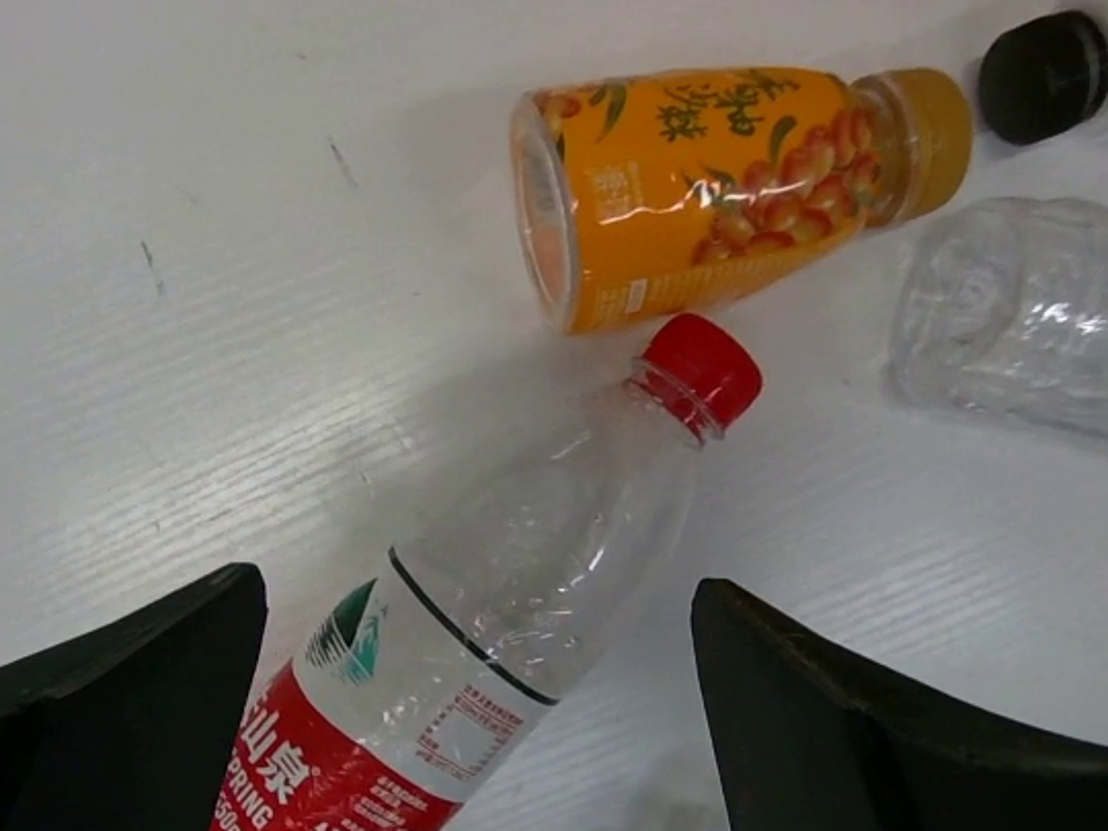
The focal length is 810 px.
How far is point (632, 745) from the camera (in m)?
0.260
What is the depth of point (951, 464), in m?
0.259
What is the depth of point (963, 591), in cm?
26.3
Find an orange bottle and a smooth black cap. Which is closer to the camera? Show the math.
Orange bottle: at (678, 189), depth ≈ 18.6 cm
Smooth black cap: at (1047, 72), depth ≈ 21.7 cm
Comparison: 18.6 < 21.7
Closer to the camera: orange bottle
